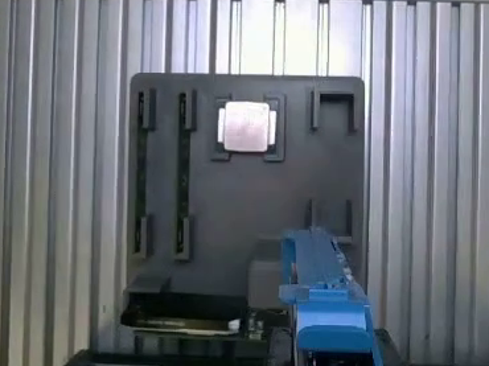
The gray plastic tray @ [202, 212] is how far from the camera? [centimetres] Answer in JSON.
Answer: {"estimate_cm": 45.5}
